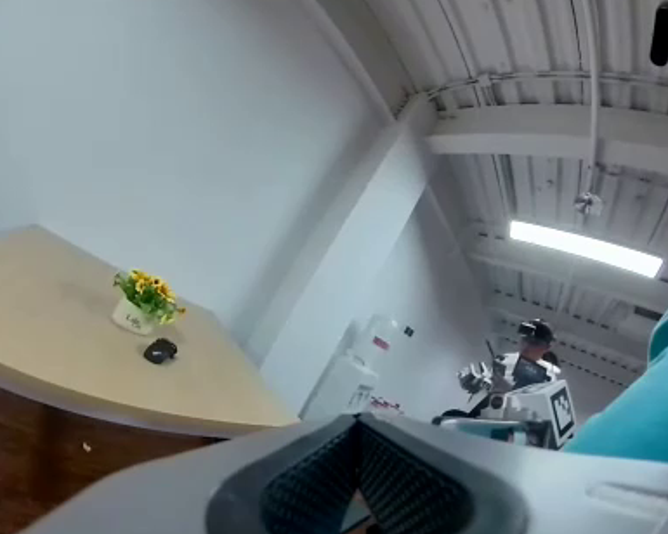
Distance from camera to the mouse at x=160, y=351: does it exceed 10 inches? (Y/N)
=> Y
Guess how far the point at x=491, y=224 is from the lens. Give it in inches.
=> 113.6 inches
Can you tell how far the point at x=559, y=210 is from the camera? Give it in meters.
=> 2.033 meters
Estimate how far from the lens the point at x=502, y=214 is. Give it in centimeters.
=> 262.5 centimeters
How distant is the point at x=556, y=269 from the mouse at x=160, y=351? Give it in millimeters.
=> 3694 millimeters
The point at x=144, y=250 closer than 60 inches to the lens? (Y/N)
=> Y
